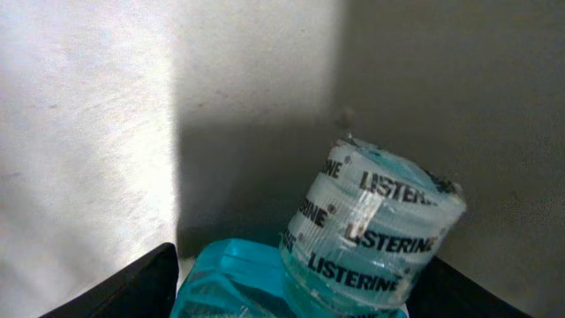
Depth reading at the point at (551, 46) in m? Tell me briefly. Answer: About 0.081m from the camera.
Where along the depth axis is the point at (69, 245), counting from the camera in m? Tell me briefly. Answer: Roughly 0.102m.
camera to the point at (209, 83) distance pls
Report lengths in m. Tell me briefly. Answer: Estimated at 0.088m.
